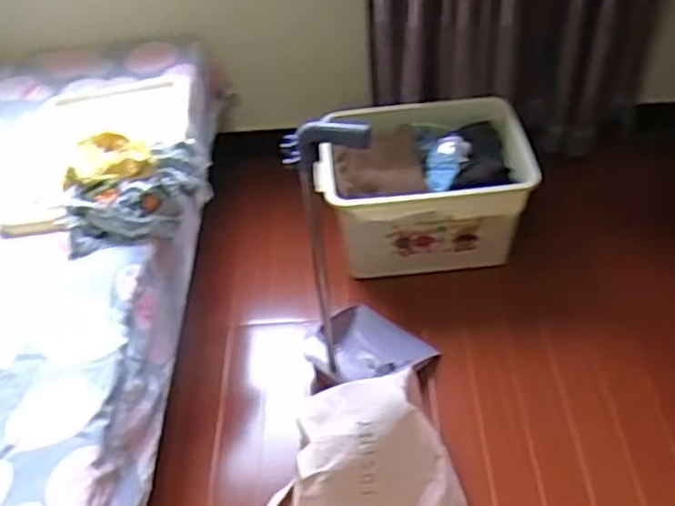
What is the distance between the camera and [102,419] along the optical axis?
3.480 ft

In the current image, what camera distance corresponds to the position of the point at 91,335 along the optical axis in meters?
1.149

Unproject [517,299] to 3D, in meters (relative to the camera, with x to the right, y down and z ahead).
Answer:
(0.413, 0.108, 1.594)

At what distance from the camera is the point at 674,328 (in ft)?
4.965

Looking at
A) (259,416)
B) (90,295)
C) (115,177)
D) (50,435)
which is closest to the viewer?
(50,435)

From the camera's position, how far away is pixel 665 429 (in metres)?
1.393

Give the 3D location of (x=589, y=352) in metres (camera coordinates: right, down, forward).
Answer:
(0.544, 0.215, 1.495)

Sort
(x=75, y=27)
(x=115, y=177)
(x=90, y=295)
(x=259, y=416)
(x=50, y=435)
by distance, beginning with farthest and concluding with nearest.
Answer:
(x=75, y=27) → (x=259, y=416) → (x=115, y=177) → (x=90, y=295) → (x=50, y=435)

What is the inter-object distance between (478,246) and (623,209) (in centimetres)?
47.8

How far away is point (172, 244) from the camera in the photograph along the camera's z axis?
138.3 centimetres

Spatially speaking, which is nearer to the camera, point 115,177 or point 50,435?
point 50,435

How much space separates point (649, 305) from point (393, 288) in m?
0.573

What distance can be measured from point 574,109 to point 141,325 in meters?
1.148

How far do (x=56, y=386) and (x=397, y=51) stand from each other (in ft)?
3.404

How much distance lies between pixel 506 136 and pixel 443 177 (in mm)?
186

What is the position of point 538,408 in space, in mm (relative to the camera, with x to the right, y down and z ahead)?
(418, 323, 1445)

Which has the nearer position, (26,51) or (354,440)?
(354,440)

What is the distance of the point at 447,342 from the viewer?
1.564 metres

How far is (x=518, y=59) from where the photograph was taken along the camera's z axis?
1737 mm

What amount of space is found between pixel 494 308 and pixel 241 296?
2.001 feet

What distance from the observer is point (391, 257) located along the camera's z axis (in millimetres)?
1605

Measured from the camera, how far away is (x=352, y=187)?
5.051 feet

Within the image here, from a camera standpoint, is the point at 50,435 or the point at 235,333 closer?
the point at 50,435
